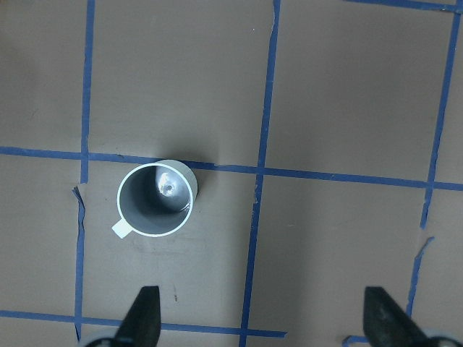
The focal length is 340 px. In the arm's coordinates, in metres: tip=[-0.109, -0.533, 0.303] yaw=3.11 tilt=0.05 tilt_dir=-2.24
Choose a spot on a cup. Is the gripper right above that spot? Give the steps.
Cup: pixel (156, 193)
Where the gripper would land: (237, 200)
Offset right in the picture ≈ -0.111 m
Offset up in the picture ≈ 0.012 m
Picture right, in the arm's axes = (cos(yaw), sin(yaw)) = (cos(3.11), sin(3.11)) = (-1.000, 0.032)
Picture up, in the arm's axes = (-sin(yaw), cos(yaw)) = (-0.032, -1.000)
Move = offset right × picture right + offset up × picture up = -0.111 × (-1.000, 0.032) + 0.012 × (-0.032, -1.000) = (0.111, -0.016) m
Goal = tip + move = (-0.109, -0.533) + (0.111, -0.016) = (0.002, -0.549) m
Distance to move = √(0.111² + (-0.016)²) = 0.112 m
Lined up (within 0.02 m)? 0.112 ≥ 0.02, so no
